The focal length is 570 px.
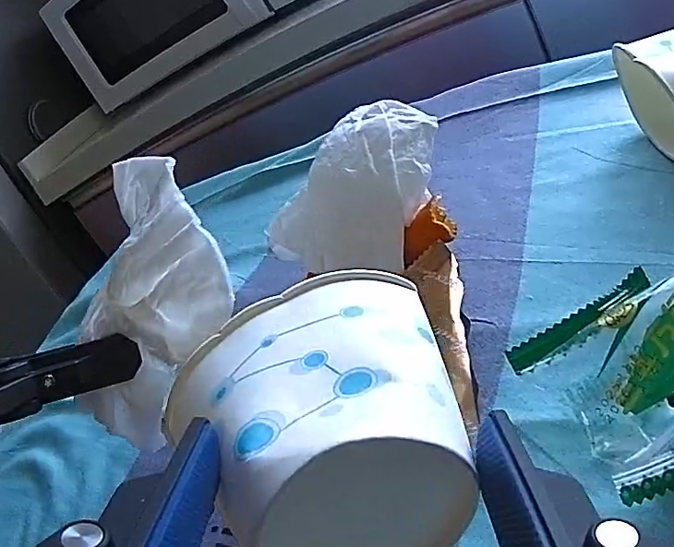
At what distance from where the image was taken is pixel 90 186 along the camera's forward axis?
80.3 cm

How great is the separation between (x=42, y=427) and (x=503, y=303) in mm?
287

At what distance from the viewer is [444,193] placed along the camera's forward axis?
306 mm

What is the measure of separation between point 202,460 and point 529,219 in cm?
19.5

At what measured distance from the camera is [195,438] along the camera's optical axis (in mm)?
111

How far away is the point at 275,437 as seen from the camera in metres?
0.111

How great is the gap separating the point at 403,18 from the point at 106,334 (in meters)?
0.536

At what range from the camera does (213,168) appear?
75.6 cm

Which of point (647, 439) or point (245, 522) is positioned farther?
point (647, 439)

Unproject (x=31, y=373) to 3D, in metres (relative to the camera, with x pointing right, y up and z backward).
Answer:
(-0.112, -0.036, -0.184)

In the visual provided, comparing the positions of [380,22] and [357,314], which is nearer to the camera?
[357,314]

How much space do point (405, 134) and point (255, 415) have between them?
0.523 ft

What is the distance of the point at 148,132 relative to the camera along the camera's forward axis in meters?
0.738

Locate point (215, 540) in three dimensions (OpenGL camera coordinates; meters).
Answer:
(-0.045, -0.097, -0.188)

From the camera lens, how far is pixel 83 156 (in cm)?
77.1

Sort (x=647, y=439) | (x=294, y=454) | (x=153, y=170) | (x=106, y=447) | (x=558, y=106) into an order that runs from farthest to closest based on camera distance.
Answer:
1. (x=558, y=106)
2. (x=106, y=447)
3. (x=153, y=170)
4. (x=647, y=439)
5. (x=294, y=454)

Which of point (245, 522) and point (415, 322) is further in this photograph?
point (415, 322)

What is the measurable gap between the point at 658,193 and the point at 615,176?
0.093 feet

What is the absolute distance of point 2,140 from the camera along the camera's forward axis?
78.4cm

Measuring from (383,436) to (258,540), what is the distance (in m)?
0.033

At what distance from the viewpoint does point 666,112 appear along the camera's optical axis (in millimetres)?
212

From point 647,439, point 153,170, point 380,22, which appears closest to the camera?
point 647,439

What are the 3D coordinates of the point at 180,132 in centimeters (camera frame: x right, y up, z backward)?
(-21.2, 19.2, -73.2)
